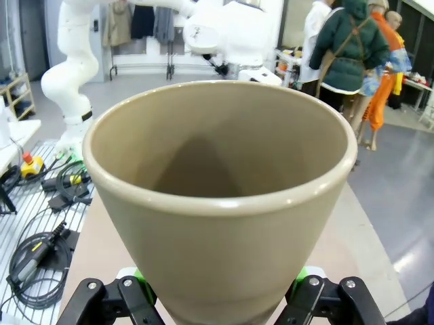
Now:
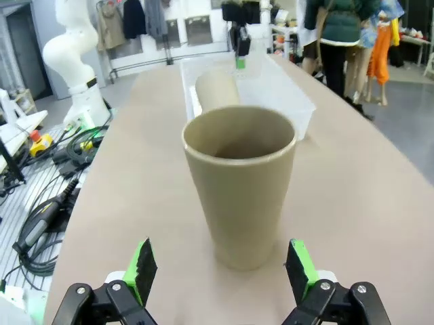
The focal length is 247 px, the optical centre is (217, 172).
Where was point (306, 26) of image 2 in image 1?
[311, 65]
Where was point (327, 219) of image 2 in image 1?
out of view
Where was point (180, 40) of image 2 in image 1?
[184, 48]
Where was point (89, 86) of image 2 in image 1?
[83, 119]
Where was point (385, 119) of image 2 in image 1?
[371, 165]
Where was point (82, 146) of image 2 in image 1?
[71, 180]
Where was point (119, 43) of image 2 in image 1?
[124, 41]
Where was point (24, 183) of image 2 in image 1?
[15, 213]
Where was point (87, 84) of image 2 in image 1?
[82, 118]
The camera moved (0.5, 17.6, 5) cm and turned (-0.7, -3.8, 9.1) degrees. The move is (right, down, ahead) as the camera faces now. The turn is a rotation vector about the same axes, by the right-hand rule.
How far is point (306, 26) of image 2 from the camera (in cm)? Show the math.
In image 1: (311, 65)
Lens distortion: too large to triangulate
Estimated depth ≈ 166.4 cm
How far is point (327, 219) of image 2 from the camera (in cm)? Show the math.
In image 1: out of view, so can't triangulate
Estimated depth ≈ 29.3 cm
